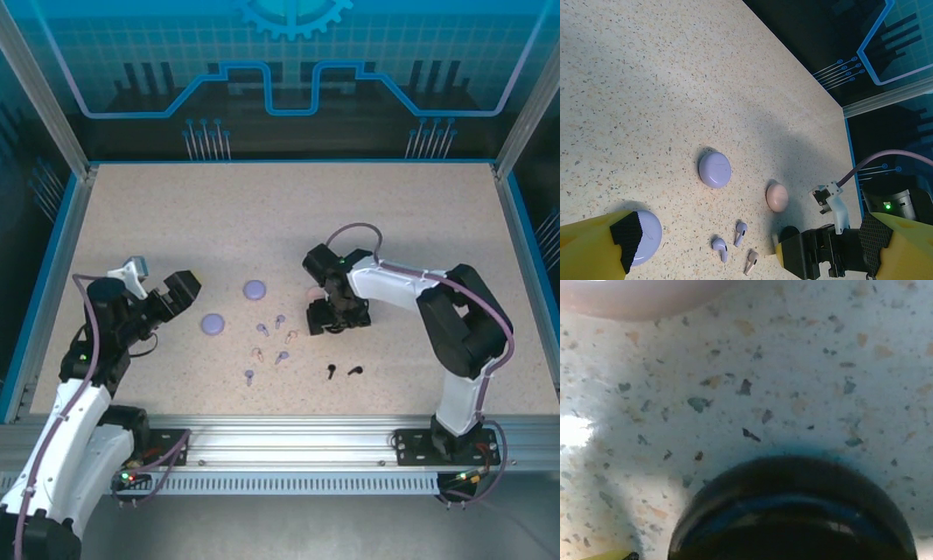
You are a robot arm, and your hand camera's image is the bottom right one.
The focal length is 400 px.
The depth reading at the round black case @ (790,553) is sixty-nine millimetres.
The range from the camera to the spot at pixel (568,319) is seventy-six millimetres.
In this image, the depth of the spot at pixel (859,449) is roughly seventy-nine millimetres.
